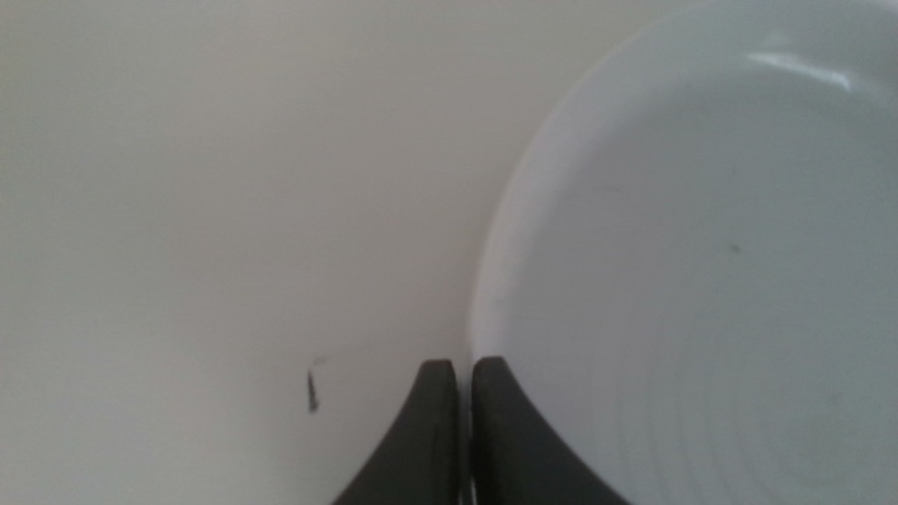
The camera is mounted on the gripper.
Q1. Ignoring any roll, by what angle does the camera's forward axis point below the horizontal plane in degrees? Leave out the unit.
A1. 73

